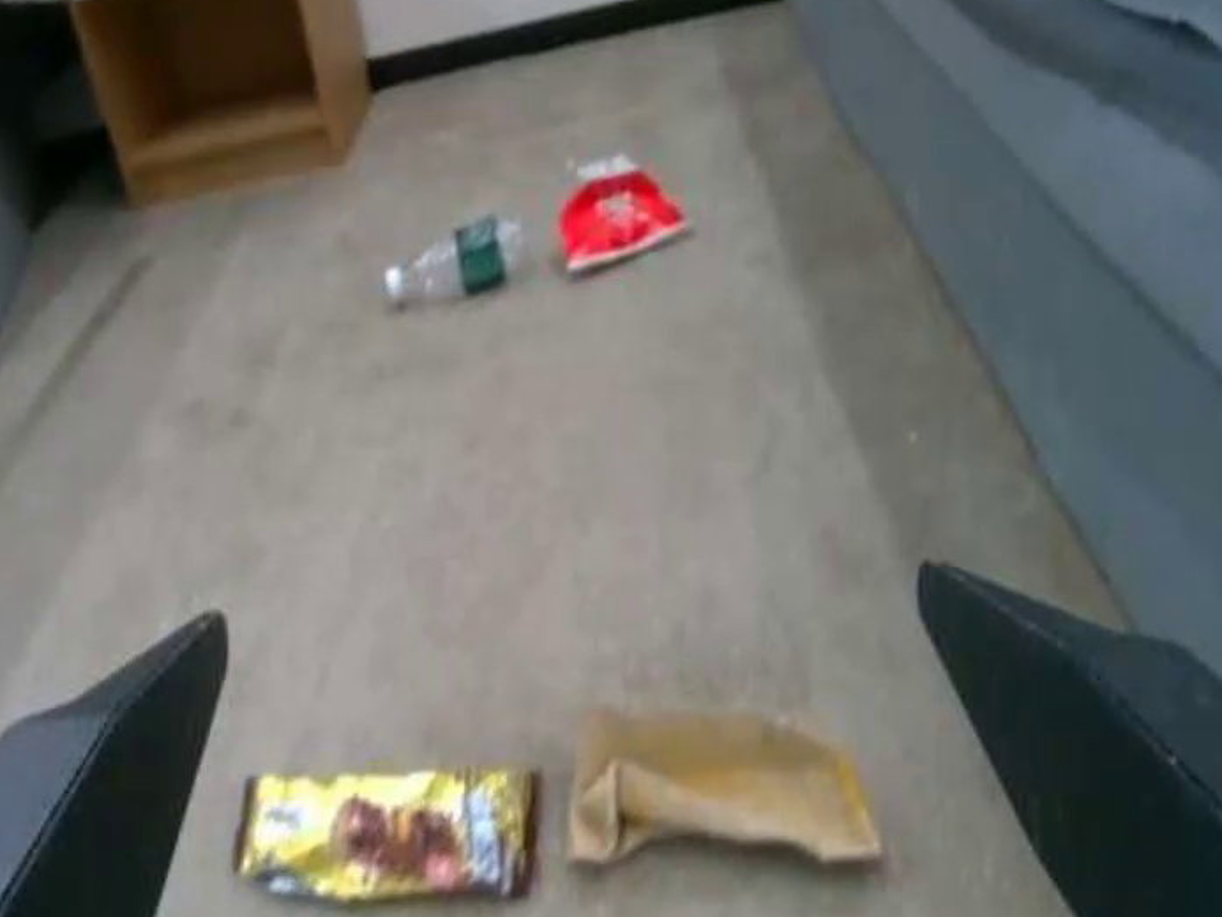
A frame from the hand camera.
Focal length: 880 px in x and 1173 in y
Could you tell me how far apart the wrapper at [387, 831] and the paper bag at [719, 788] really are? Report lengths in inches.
Looks like 8.4 in.
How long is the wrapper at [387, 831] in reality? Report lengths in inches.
7.8 in end to end.
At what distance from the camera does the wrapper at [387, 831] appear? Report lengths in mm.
Estimated at 572 mm.
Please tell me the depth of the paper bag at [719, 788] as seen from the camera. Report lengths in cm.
About 51.2 cm.
